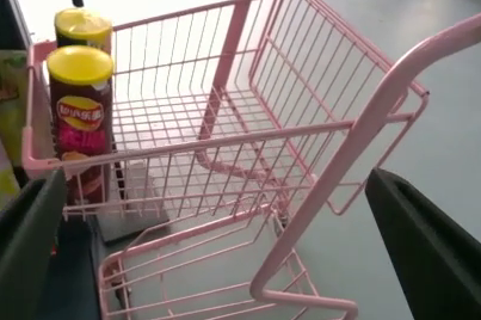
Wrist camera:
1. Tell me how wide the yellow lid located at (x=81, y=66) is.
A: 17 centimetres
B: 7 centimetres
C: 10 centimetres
B
